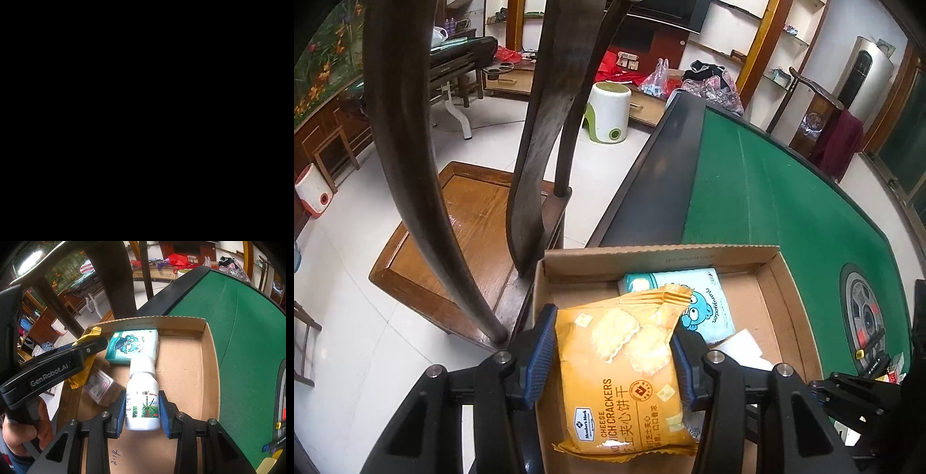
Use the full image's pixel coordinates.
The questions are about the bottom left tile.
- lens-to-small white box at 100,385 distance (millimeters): 129
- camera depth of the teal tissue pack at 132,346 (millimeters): 158
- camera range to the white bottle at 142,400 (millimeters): 96
